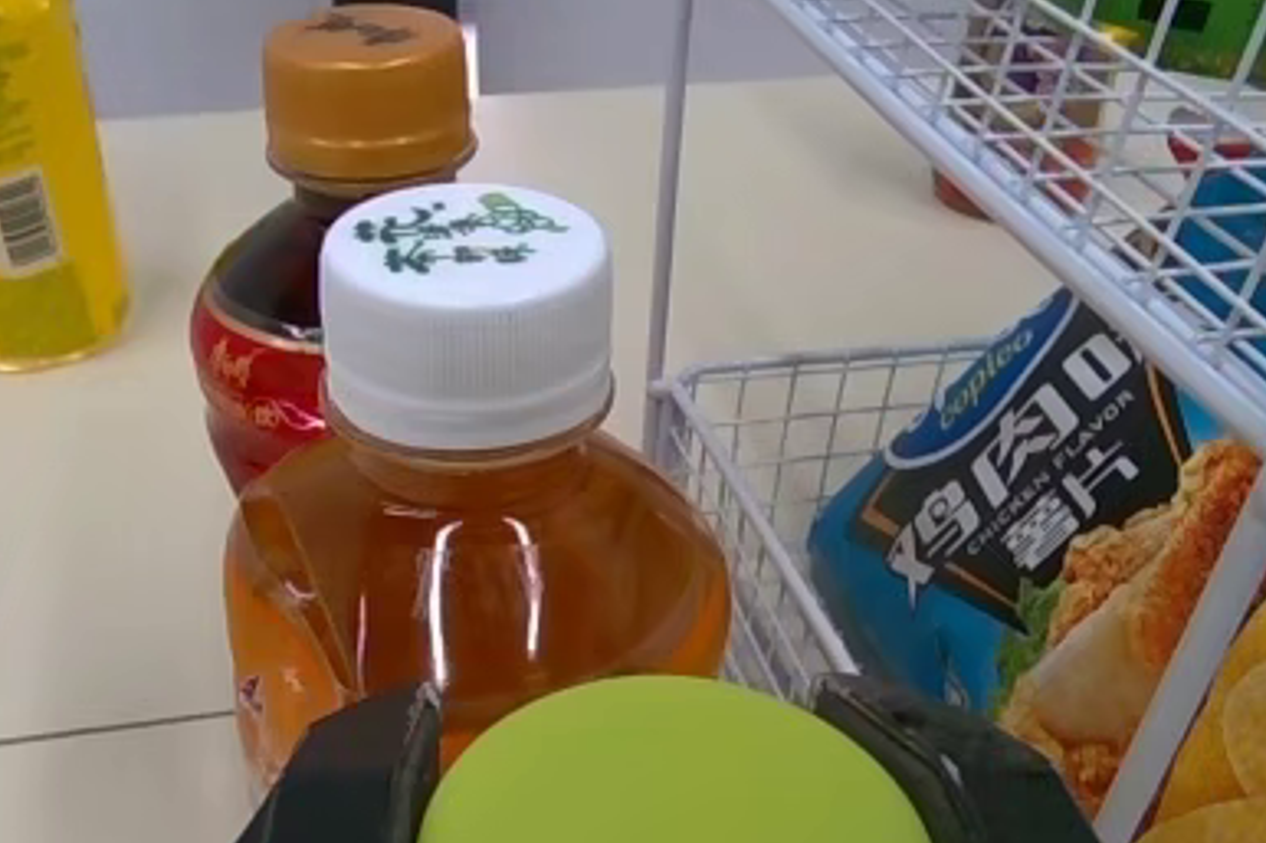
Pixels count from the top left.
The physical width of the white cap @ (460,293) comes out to 0.029 metres.
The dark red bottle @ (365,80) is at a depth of 0.188 metres.
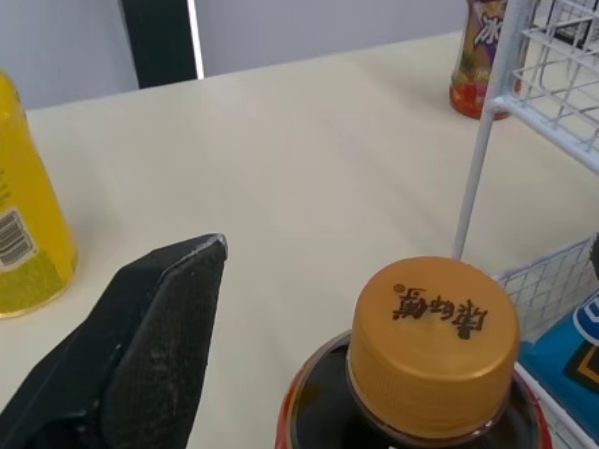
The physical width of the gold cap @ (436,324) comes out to 0.028 metres.
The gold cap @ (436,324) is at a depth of 0.092 metres.
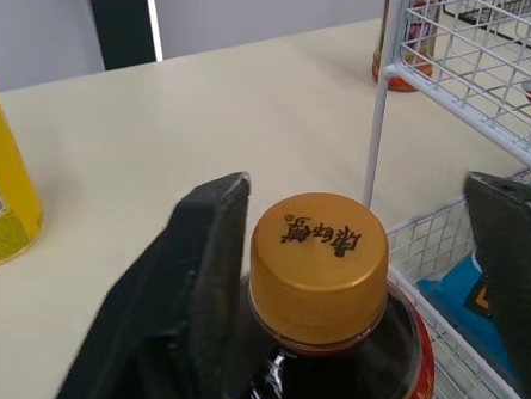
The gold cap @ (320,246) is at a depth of 0.093 metres.
